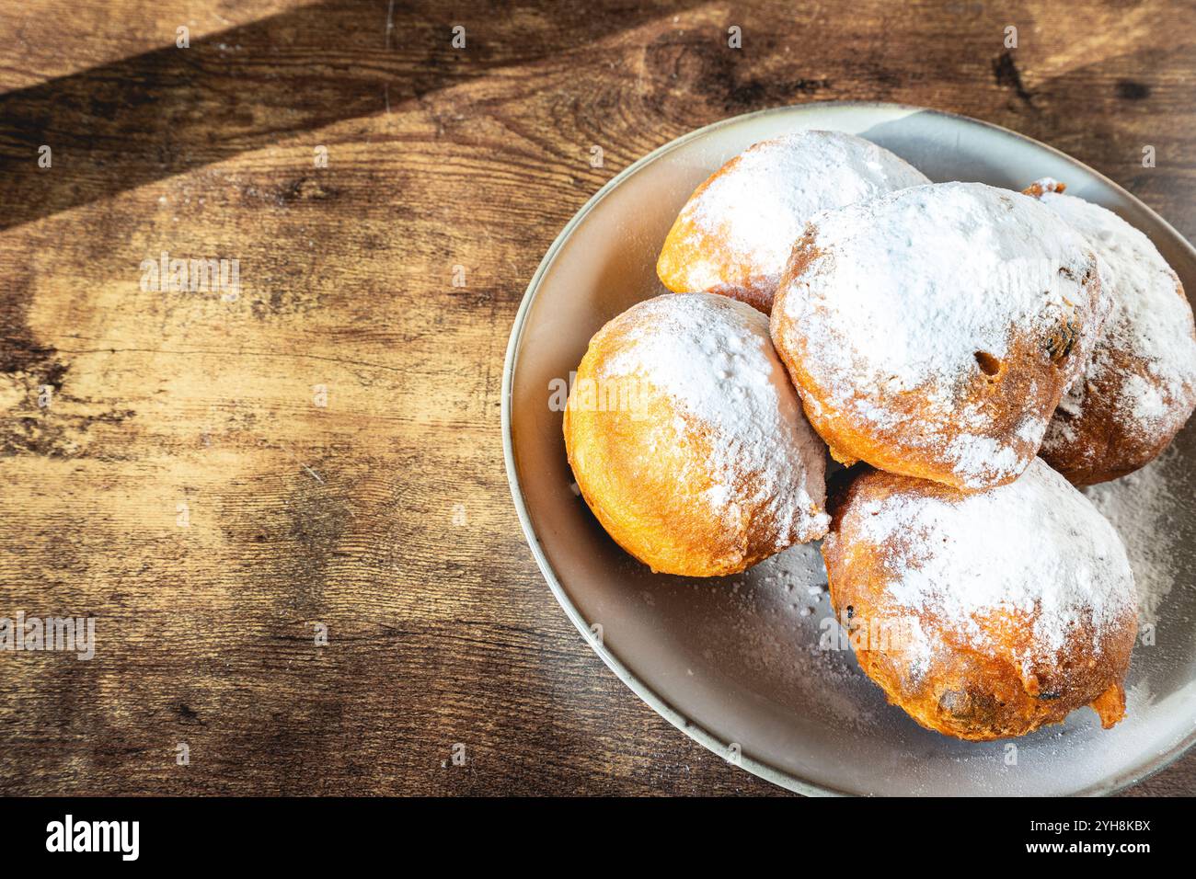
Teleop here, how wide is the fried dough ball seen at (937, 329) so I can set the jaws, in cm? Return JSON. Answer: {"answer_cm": 7.5}
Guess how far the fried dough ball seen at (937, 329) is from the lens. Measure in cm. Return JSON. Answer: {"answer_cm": 22.9}
